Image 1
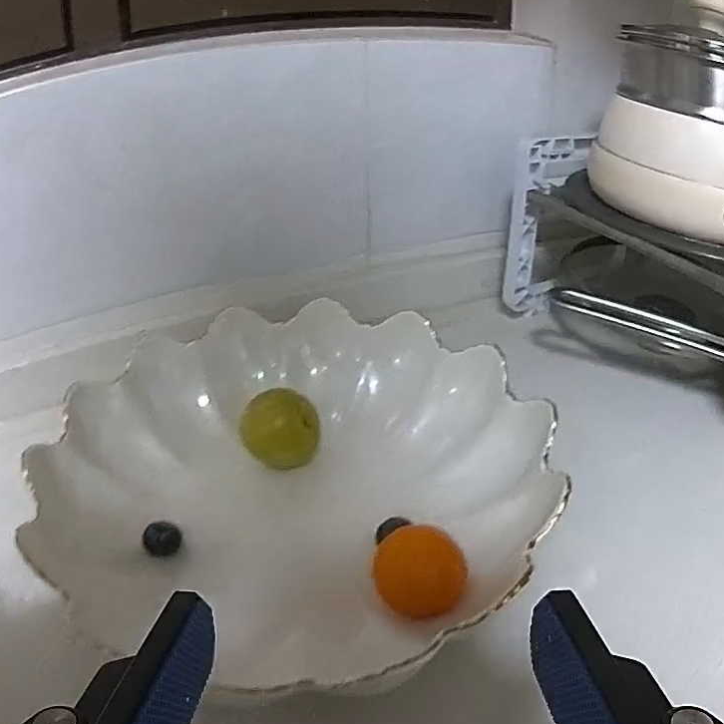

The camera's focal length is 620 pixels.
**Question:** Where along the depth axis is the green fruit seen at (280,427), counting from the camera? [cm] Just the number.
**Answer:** 35.3

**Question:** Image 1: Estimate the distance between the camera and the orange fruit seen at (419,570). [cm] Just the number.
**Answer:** 27.3

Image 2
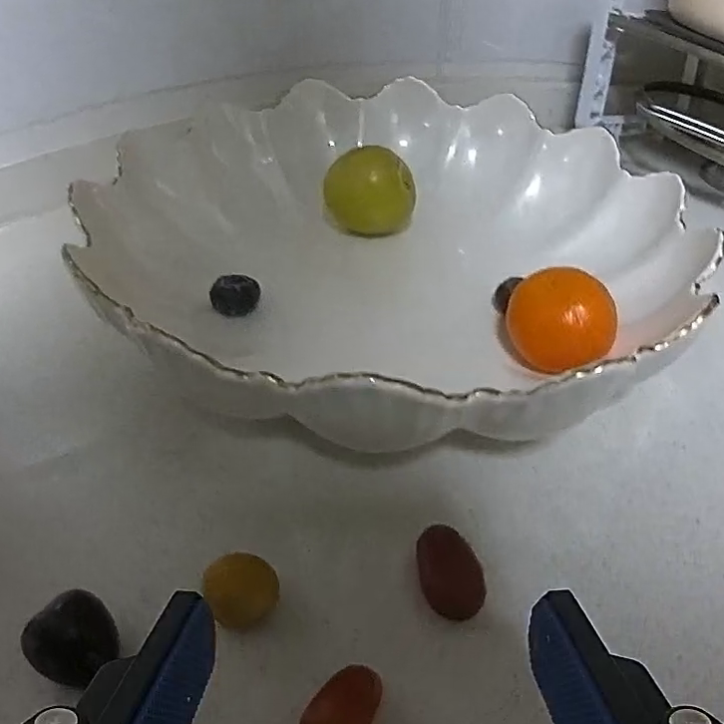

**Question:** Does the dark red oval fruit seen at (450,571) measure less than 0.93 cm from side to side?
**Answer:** No.

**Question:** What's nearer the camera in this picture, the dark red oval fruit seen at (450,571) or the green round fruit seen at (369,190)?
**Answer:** dark red oval fruit

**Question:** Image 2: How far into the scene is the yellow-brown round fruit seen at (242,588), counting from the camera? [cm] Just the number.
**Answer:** 16.8

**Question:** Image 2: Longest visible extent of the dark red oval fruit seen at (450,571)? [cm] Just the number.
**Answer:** 3.1

